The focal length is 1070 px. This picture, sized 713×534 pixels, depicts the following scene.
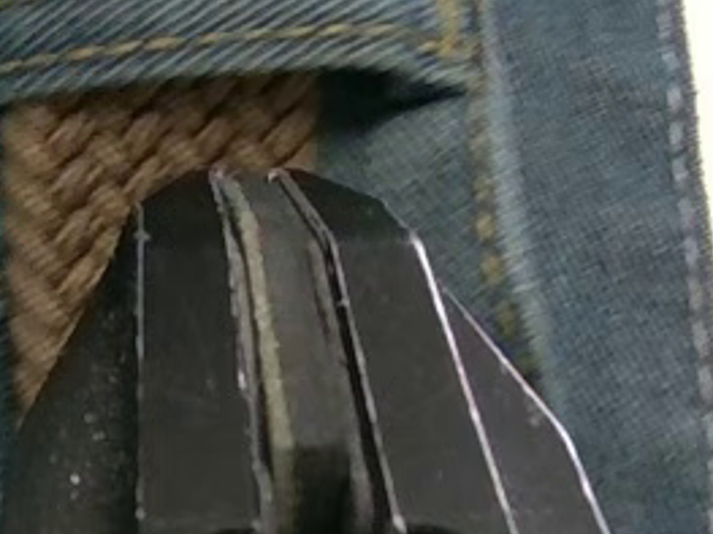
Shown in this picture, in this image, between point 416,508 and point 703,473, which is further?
point 703,473

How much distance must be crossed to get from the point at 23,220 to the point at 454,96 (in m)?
0.04

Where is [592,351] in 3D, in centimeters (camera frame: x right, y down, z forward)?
(2.1, 0.8, 10.5)

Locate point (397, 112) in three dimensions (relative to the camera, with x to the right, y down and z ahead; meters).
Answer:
(0.003, -0.014, 0.101)

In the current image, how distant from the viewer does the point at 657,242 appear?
11.2 cm

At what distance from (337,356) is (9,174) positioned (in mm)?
42

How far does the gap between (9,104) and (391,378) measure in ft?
0.16

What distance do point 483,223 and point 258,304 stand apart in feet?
0.12

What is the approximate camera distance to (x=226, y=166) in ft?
0.31

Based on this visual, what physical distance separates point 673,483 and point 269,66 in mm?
52

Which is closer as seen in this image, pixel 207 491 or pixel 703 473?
pixel 207 491

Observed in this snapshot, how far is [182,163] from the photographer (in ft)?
0.31

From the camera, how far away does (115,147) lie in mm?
92

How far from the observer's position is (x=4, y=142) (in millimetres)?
93

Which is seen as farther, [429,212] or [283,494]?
[429,212]

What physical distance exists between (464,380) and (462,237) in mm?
35

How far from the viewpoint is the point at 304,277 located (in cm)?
7.1

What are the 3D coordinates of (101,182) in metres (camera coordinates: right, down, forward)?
(-0.022, -0.007, 0.092)

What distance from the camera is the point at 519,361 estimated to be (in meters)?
0.10

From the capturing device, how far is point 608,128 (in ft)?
0.38

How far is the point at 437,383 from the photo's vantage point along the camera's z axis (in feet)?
0.21
